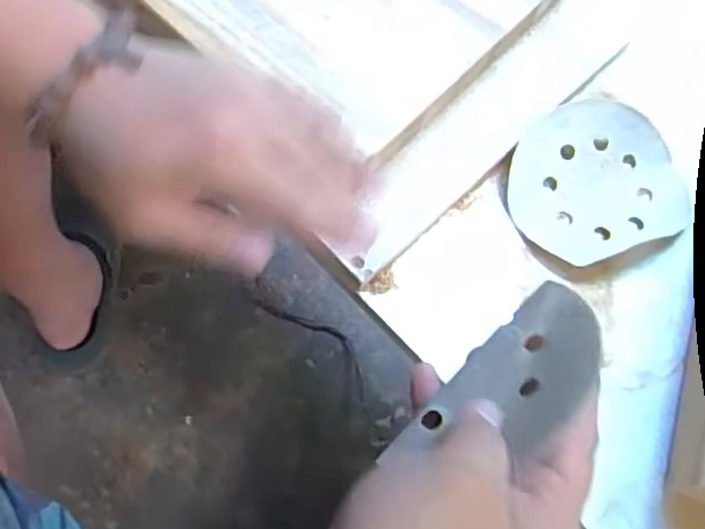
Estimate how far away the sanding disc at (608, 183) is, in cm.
45.1
